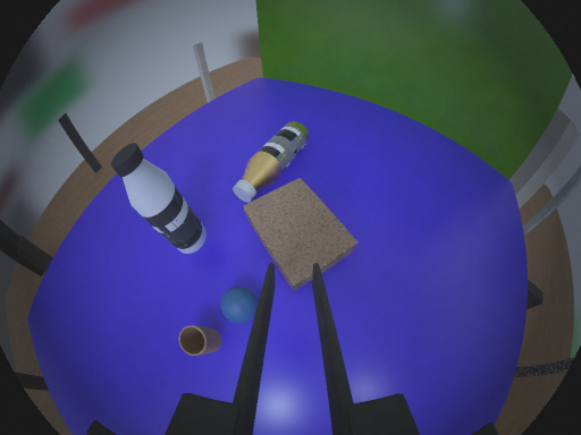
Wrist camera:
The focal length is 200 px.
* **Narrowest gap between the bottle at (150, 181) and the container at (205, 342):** 0.100 meters
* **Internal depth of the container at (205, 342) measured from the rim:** 0.039 meters
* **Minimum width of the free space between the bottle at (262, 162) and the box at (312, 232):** 0.009 meters
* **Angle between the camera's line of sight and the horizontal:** 58 deg
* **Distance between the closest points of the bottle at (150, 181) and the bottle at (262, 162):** 0.061 meters
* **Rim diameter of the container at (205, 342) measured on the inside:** 0.027 meters
